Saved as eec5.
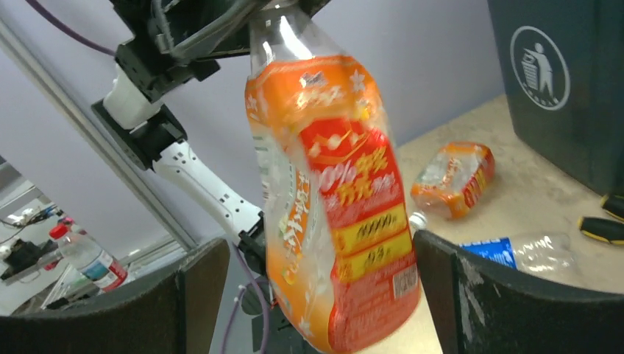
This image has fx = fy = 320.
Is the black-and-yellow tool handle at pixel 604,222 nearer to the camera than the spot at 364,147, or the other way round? the spot at 364,147
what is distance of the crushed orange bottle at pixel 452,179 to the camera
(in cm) 56.2cm
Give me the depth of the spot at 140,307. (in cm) 7.7cm
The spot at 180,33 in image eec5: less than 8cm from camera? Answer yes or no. no
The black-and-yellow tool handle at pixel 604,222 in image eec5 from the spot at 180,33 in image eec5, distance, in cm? 54.5cm
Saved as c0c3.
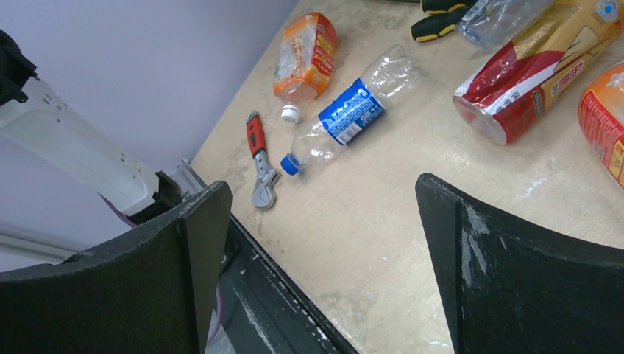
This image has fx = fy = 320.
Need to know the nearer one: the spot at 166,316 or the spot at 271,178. the spot at 166,316
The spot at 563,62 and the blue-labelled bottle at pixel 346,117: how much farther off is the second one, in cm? 14.8cm
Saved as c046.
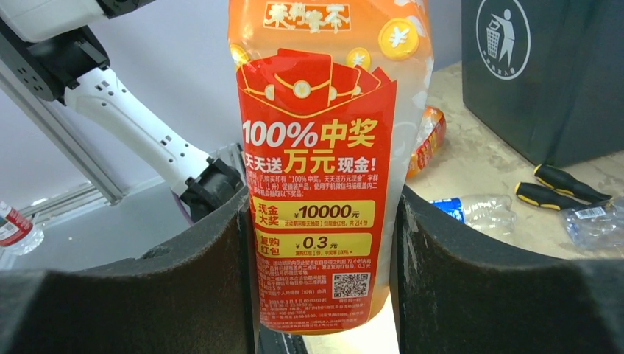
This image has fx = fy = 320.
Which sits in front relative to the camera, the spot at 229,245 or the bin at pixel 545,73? the spot at 229,245
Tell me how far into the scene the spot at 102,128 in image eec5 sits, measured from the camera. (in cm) 67.2cm
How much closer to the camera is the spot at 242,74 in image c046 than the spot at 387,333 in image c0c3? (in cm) 23.1cm
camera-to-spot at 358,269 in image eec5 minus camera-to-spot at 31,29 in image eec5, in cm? -43.9cm
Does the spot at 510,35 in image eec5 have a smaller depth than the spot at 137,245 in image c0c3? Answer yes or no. no
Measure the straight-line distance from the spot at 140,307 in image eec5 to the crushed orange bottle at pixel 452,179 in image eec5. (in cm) 56.0cm
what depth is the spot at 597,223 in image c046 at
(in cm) 41.7cm
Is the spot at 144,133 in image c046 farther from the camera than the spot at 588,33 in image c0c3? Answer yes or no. yes
